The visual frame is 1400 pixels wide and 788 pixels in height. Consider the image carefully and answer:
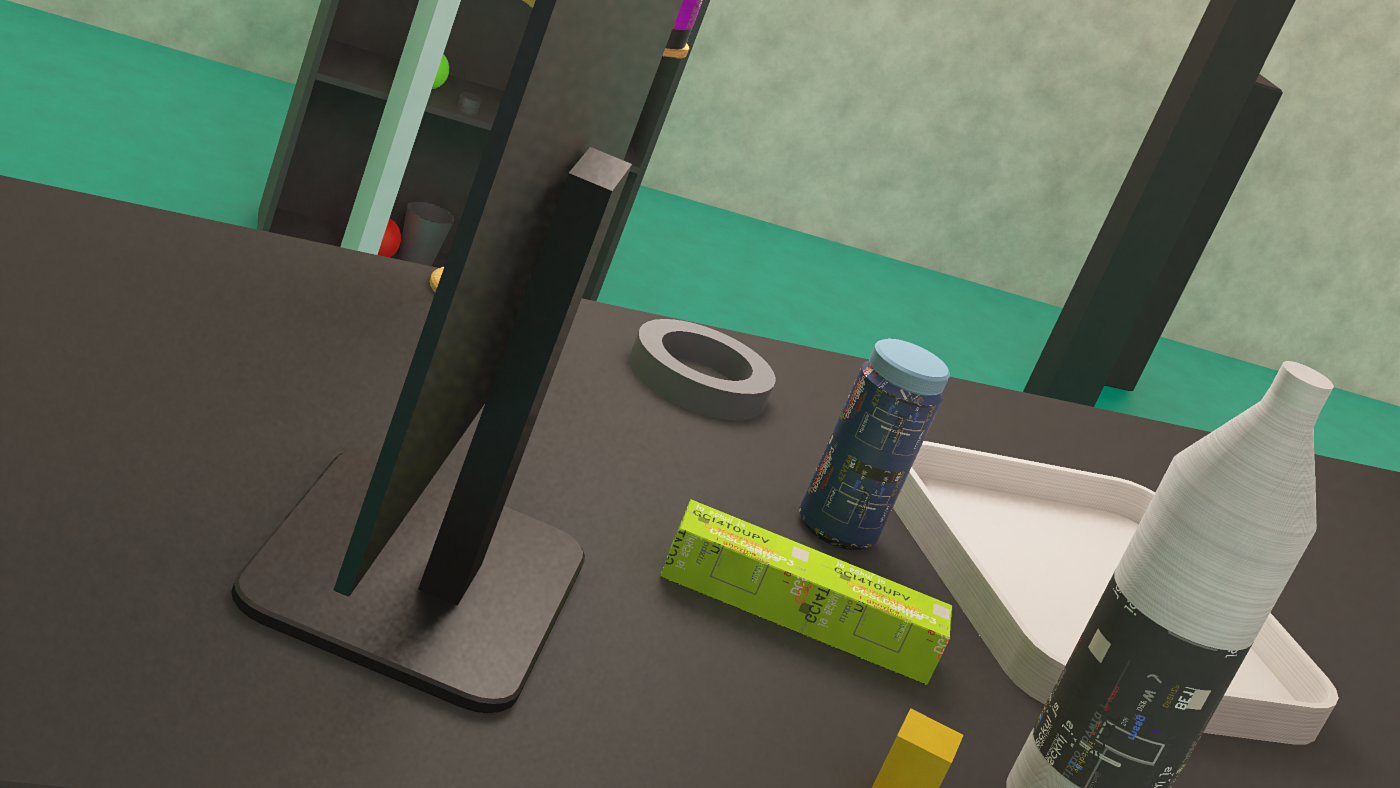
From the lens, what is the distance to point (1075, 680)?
1229mm

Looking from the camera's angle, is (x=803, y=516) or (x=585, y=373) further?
(x=585, y=373)

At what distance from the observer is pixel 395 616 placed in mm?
1183

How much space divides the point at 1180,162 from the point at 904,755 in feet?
7.03

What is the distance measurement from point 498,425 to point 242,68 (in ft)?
9.42

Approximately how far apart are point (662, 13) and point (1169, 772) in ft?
1.77

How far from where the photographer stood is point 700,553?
1.34m

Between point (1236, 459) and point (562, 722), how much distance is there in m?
0.40

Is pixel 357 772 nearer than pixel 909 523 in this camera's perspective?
Yes

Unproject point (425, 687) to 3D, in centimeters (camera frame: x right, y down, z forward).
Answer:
(-14.9, 16.0, 114.2)

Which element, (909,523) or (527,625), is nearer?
(527,625)

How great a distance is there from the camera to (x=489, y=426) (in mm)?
1171

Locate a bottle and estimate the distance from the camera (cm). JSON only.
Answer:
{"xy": [1185, 600], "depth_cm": 117.4}

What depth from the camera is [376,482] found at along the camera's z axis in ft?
3.06

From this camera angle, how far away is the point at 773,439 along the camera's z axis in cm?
160.7

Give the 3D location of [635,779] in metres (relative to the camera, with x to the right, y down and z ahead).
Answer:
(-0.035, 0.210, 1.145)

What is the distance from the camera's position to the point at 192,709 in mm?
1059

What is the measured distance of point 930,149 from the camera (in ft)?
13.68
